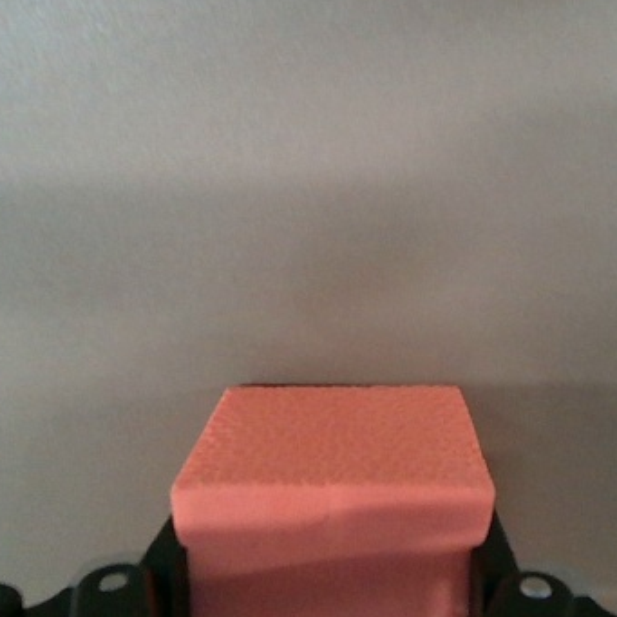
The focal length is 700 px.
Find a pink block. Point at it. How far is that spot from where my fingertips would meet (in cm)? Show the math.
Where the fingertips would meet: pixel (339, 542), depth: about 16.4 cm
Pink block: pixel (332, 505), depth: about 12.4 cm
Ahead = object depth - fingertip depth = 12.4 - 16.4 = -4.0 cm
Right of the fingertips: about 0.1 cm
Down from the fingertips: about -2.2 cm
Distance = sqrt(ahead^2 + right^2 + down^2) = sqrt((-4.0)^2 + 0.1^2 + (-2.2)^2) = 4.6 cm
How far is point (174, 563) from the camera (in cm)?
12.5
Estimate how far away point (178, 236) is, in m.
0.167
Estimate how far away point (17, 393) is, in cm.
18.2
